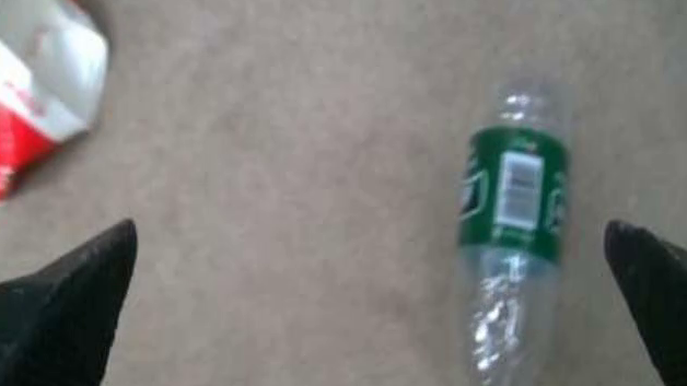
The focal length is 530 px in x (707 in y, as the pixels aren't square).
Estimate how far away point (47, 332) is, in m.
0.09
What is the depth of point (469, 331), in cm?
30.0
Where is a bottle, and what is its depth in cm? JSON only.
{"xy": [505, 277], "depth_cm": 28.9}
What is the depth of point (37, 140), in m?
0.43
